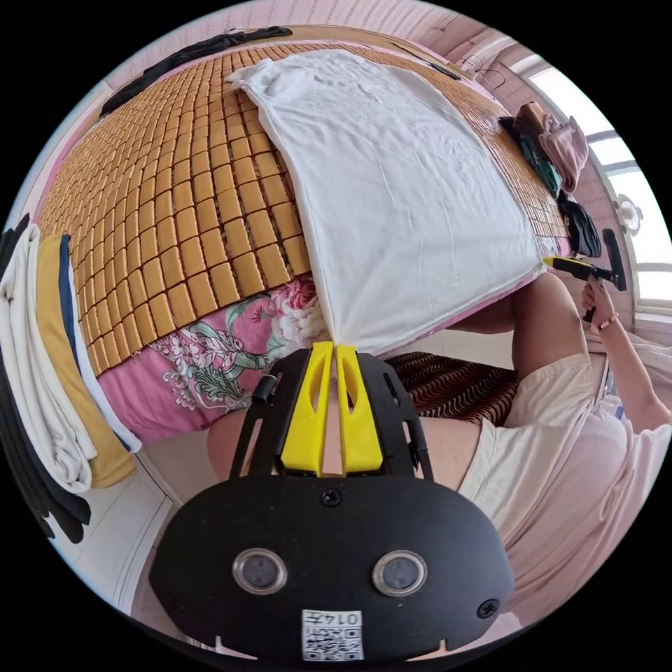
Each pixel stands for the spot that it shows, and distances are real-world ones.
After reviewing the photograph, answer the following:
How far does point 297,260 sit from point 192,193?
143 mm

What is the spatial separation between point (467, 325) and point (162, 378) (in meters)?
0.680

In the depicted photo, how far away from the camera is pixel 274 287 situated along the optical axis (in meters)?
0.160

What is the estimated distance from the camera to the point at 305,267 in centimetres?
16.3

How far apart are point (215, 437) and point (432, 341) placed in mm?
847

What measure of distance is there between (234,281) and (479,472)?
30.2 centimetres

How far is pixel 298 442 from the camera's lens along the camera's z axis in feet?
0.217

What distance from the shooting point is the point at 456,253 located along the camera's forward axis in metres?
0.204

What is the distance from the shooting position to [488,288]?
0.233 m

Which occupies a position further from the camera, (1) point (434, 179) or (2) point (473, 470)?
(1) point (434, 179)

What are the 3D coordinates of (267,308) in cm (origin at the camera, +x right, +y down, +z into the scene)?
(-6.1, -3.0, 16.3)

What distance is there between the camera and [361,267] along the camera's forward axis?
17.7 centimetres

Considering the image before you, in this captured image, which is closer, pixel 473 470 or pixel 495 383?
pixel 473 470

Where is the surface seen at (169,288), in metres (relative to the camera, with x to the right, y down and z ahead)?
(-0.155, -0.051, 0.138)

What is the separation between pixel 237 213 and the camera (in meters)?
0.146

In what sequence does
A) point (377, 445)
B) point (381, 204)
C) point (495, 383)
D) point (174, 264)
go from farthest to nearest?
point (495, 383), point (381, 204), point (174, 264), point (377, 445)

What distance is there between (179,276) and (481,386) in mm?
513

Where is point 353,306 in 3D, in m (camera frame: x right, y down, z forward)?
(0.014, -0.034, 0.179)

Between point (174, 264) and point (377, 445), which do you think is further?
point (174, 264)

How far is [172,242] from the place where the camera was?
132 millimetres

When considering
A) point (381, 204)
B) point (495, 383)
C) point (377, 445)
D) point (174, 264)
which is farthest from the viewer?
point (495, 383)

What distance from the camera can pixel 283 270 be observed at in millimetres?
159
